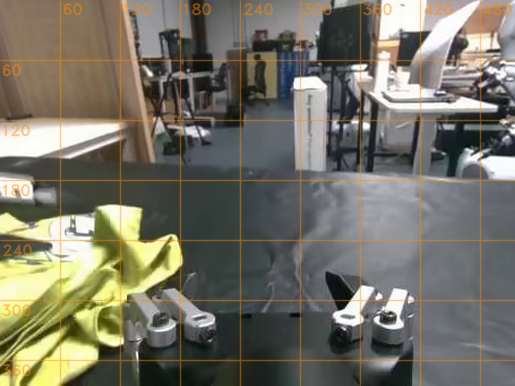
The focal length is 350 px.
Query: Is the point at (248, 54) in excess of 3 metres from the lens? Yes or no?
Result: Yes
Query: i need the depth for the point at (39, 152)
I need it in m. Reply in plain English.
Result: From the look of it, the point at (39, 152) is 0.91 metres from the camera.
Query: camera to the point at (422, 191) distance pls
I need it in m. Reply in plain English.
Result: Measured from the camera, the point at (422, 191) is 0.49 metres away.
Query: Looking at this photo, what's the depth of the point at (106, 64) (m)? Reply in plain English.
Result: The camera depth at the point at (106, 64) is 1.38 metres.
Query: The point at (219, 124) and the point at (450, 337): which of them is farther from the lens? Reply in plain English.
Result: Ranking the point at (219, 124) and the point at (450, 337) by depth, the farther comes out as the point at (219, 124).
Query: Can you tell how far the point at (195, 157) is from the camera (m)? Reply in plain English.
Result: The distance between the lens and the point at (195, 157) is 3.41 metres.
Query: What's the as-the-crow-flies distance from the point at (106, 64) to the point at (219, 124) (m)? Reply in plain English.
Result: The point at (106, 64) and the point at (219, 124) sit about 3.14 metres from each other.
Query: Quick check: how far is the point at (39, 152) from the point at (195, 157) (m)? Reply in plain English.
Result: Going straight from the point at (39, 152) to the point at (195, 157) covers 2.51 metres.
